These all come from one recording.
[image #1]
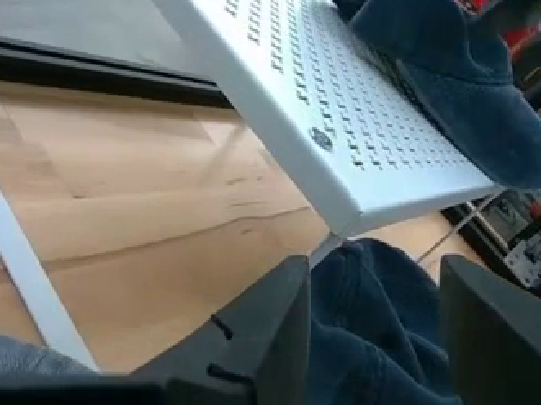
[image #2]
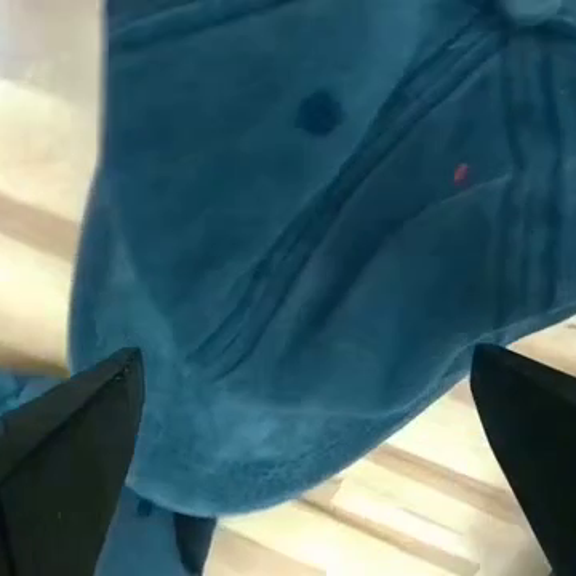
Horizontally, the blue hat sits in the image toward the right.
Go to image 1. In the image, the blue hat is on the right.
